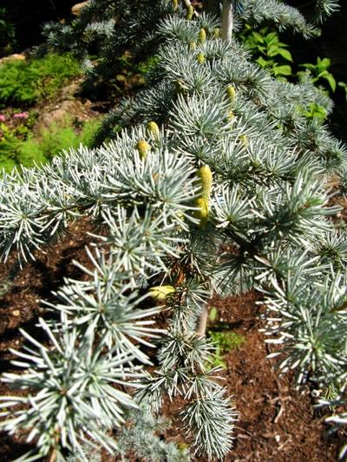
please estimate depth for the elongated cone near (206, 182)
Roughly is fine. Spell it out.
seventy-two centimetres

Give me the direct distance from the elongated cone near (206, 182) to the tree trunk near (203, 322). Roughly is fine. Spell it out.
fifty-one centimetres

The surface at (78, 198) and the tree trunk near (203, 322): how much farther off is the second one? Roughly is fine. Spell it out.
forty-five centimetres

How far from the camera would you say the surface at (297, 125) is? Roughly is fine. Spell it out.
one hundred centimetres

What's the camera's distance to the surface at (253, 374)? Roughly is fine. Spell it out.
one hundred twenty-nine centimetres

From the surface at (78, 198), how far is the surface at (297, 125)? Roughly is fine. Spell it out.
forty-four centimetres

I want to know how far the surface at (313, 301) is from the camera. Roughly is fine. Spell it out.
sixty-eight centimetres

